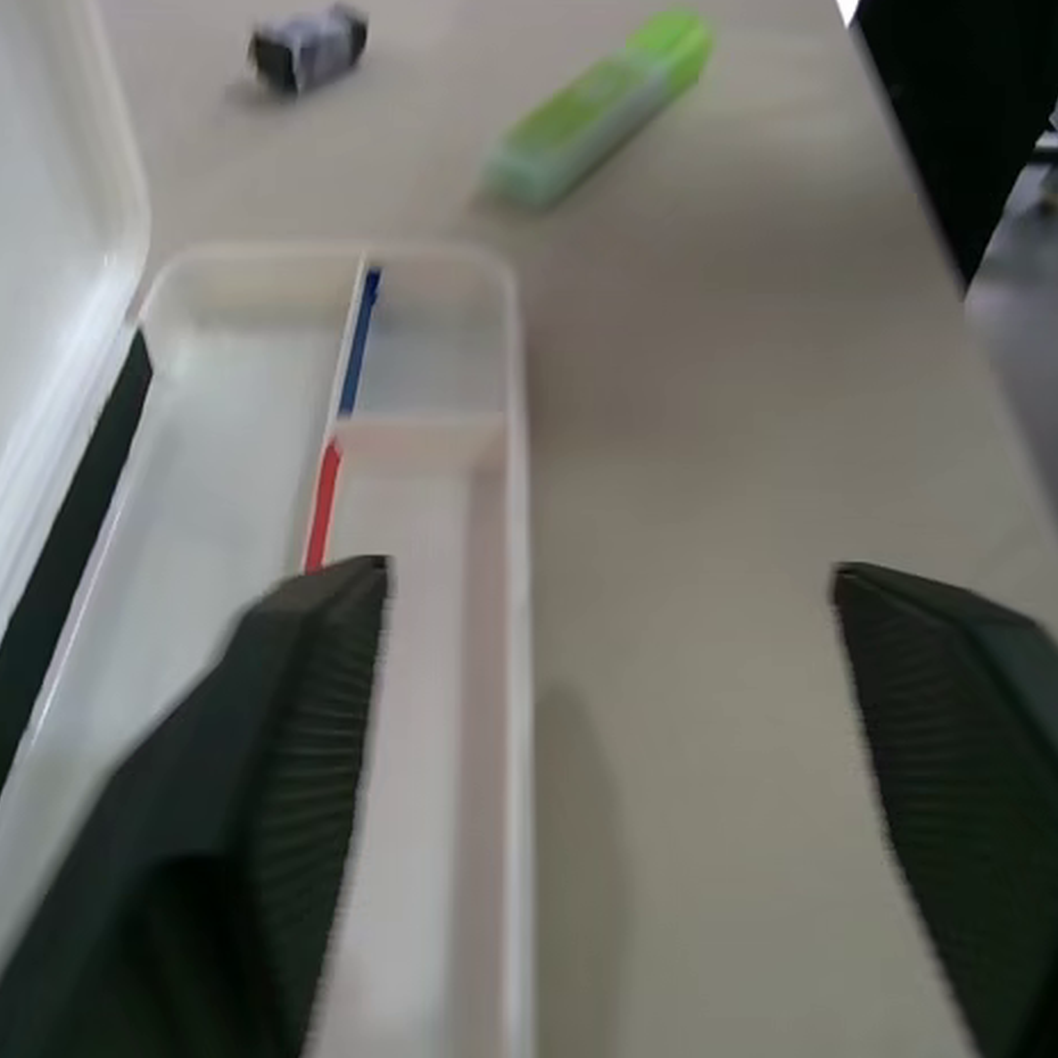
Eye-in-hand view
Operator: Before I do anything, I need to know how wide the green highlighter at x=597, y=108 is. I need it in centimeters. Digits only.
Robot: 2.7
